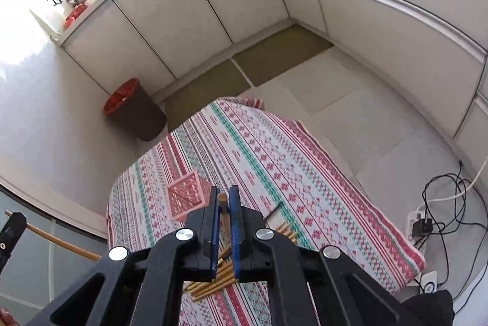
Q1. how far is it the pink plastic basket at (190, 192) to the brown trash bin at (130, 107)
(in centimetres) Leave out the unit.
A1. 78.4

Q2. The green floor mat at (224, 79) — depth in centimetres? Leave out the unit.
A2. 117.9

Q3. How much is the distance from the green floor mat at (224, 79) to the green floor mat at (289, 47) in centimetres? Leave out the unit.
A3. 41.4

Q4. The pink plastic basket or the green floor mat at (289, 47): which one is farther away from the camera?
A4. green floor mat

